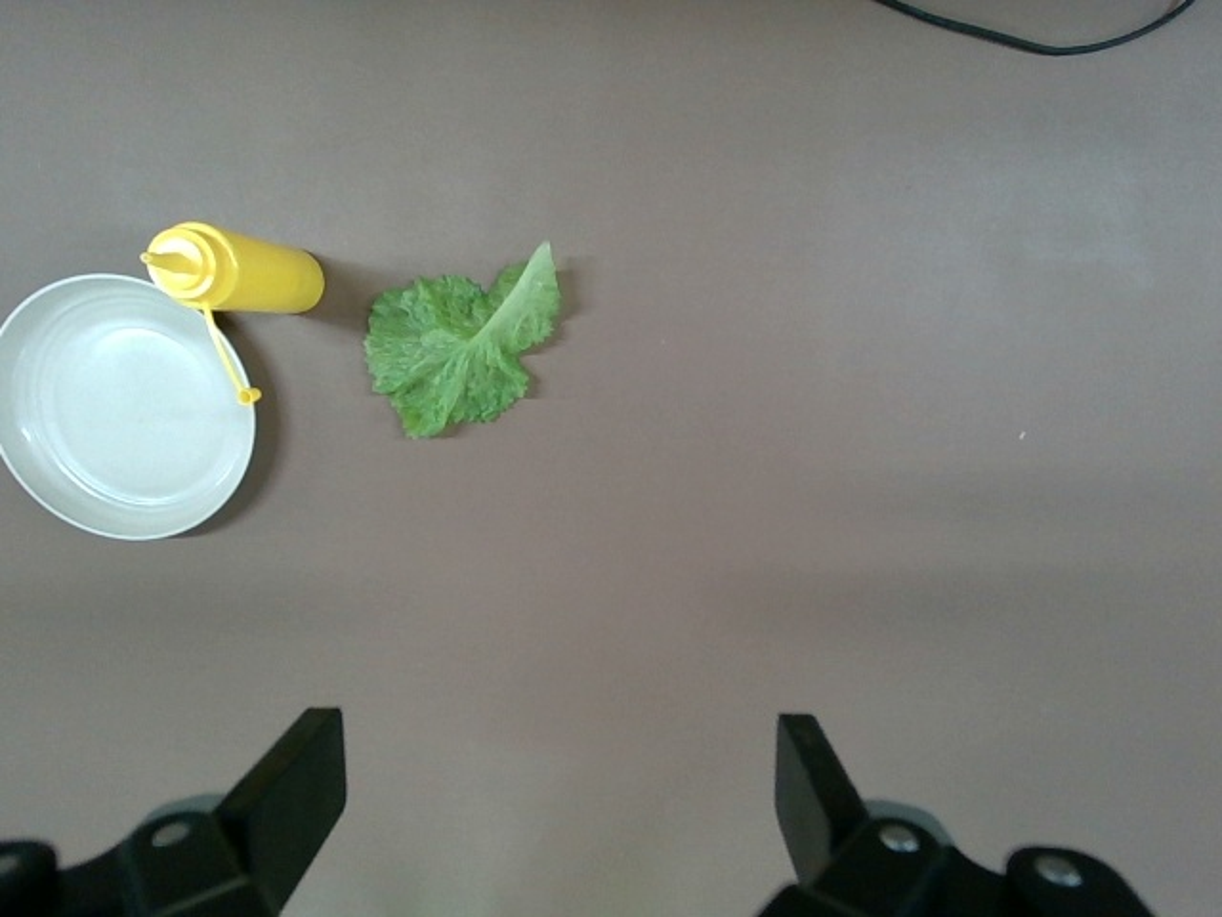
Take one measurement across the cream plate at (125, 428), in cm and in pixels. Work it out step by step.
Physical span: about 19.5 cm
Edges: (127, 277), (127, 537)
Span in pixels = 537 - 277 = 260 px
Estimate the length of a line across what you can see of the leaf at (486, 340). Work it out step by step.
Physical span: about 14.5 cm
Edges: (371, 374), (554, 321)
Span in pixels = sqrt((554 - 371)^2 + (374 - 321)^2) = 191 px
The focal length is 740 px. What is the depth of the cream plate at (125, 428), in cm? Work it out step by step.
Depth = focal length * physical span / span in pixels = 740 * 19.5 / 260 = 55.5 cm
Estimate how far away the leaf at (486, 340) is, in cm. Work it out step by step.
Depth = focal length * physical span / span in pixels = 740 * 14.5 / 191 = 56.2 cm
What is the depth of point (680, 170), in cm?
53.1
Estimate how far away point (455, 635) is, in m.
0.599
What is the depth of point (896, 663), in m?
0.599
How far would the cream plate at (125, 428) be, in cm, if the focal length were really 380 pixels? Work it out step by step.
Depth = focal length * physical span / span in pixels = 380 * 19.5 / 260 = 28.5 cm
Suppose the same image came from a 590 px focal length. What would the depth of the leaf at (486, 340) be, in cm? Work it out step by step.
Depth = focal length * physical span / span in pixels = 590 * 14.5 / 191 = 44.8 cm
